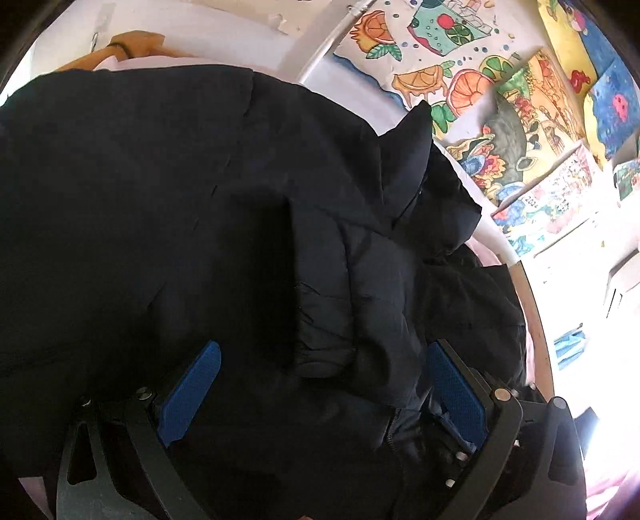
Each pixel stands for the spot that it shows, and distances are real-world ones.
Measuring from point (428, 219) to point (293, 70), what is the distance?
303 millimetres

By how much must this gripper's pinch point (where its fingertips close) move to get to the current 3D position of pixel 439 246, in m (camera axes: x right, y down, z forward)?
(0.142, -0.061, 0.146)

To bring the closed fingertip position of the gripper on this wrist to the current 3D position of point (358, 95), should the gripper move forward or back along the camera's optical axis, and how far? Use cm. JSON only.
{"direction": "forward", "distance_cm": 19.1}

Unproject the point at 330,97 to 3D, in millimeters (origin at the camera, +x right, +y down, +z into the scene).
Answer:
(13, -273, 328)

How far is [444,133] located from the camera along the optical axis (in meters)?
0.354

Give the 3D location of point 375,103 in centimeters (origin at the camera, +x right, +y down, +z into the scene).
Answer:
(8.5, -26.6, 33.0)

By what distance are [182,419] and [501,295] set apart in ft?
0.844

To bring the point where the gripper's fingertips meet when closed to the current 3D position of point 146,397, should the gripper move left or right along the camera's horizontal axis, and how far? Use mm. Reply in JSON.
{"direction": "left", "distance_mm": 59}

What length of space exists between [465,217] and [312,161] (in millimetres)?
220

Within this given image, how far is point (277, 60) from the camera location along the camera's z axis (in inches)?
10.87

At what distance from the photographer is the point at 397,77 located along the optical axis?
0.937 feet

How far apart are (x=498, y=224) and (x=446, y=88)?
0.383 meters

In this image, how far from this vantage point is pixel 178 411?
0.211ft

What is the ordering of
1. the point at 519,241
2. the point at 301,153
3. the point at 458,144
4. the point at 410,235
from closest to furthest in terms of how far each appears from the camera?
1. the point at 301,153
2. the point at 410,235
3. the point at 458,144
4. the point at 519,241

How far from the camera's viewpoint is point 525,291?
506 mm

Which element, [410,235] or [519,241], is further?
[519,241]

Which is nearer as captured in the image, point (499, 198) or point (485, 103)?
point (485, 103)

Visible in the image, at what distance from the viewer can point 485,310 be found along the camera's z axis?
0.190 metres

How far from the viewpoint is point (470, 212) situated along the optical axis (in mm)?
286

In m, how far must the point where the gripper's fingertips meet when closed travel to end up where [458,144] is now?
0.436

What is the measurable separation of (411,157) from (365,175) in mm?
55

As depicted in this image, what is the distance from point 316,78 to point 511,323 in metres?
0.413

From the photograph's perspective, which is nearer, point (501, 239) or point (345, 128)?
point (345, 128)

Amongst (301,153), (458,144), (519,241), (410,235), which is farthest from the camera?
(519,241)

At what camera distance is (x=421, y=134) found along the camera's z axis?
20.6cm

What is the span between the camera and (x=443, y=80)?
0.898 feet

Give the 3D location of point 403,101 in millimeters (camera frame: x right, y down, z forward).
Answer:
(131, -270, 317)
